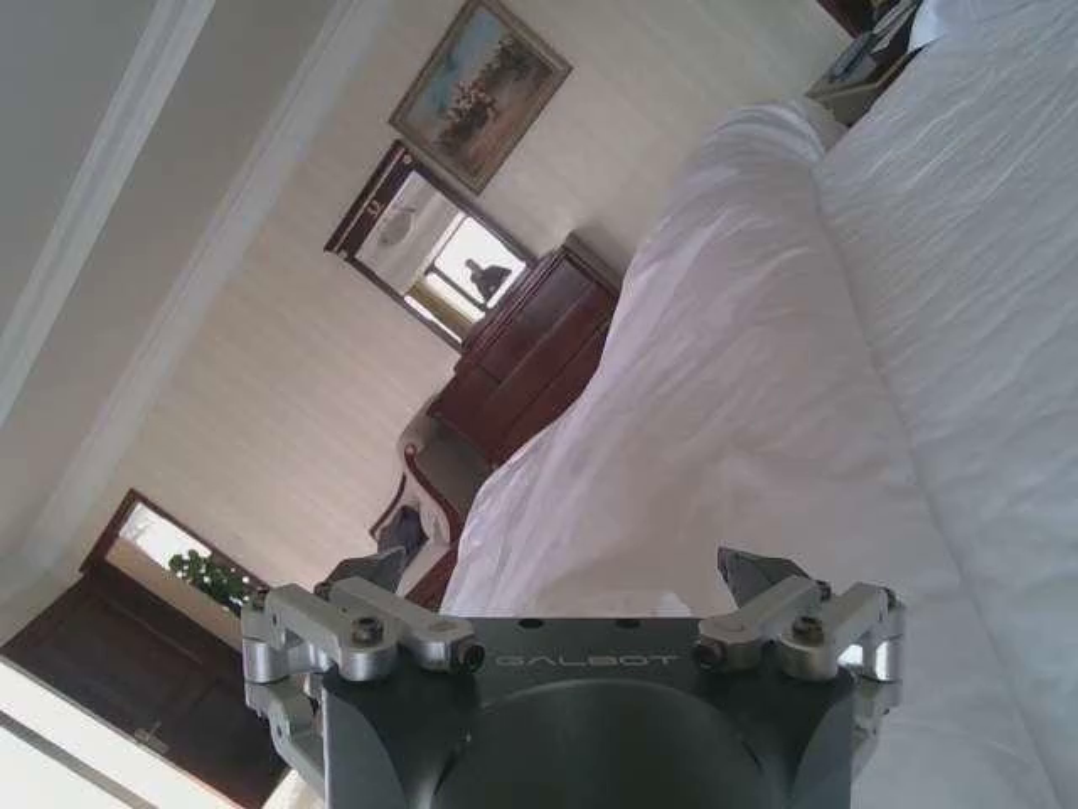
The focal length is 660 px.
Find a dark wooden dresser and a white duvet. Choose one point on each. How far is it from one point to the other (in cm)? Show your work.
Dark wooden dresser: pixel (533, 353), depth ≈ 336.0 cm
White duvet: pixel (832, 386), depth ≈ 63.7 cm
Difference across the image ≈ 38.6 cm
Depth difference = 336.0 − 63.7 = 272.3 cm
Distance = √(difference across the image² + depth difference²) = √(38.6² + 272.3²) = 275.0 cm
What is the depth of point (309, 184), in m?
3.667
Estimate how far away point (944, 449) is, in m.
0.594
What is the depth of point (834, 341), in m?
0.724
